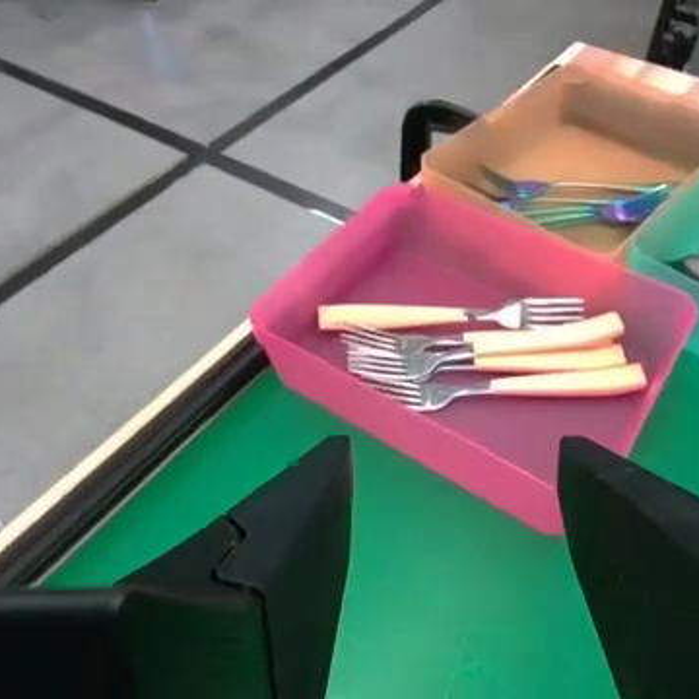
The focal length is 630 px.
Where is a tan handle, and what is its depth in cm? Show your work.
Pixel: (622, 379)
Edges: (494, 394), (645, 377)
Size in the image = √((645 − 494)² + (394 − 377)²) = 152 px
Real size ≈ 10.7 cm
Distance from the camera = focal length × real size ÷ size in the image = 630 × 10.7 ÷ 152 = 44.3 cm
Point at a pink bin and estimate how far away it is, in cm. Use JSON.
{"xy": [424, 249], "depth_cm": 54.4}
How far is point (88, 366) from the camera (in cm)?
156.7
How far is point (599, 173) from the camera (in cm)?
62.9
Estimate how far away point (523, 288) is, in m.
0.505
